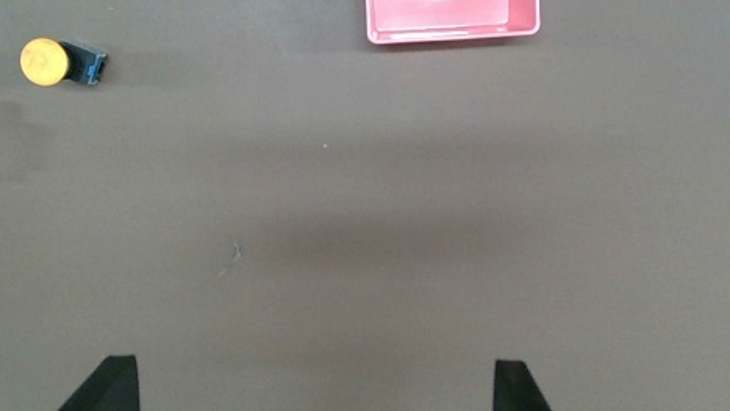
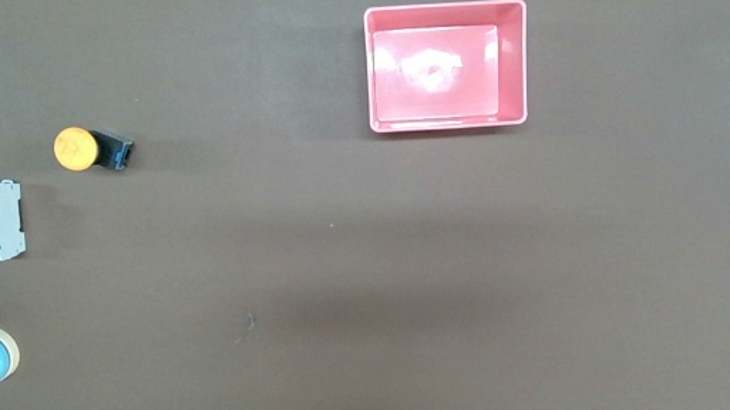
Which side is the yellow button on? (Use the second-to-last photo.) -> left
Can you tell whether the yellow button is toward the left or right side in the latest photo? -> left
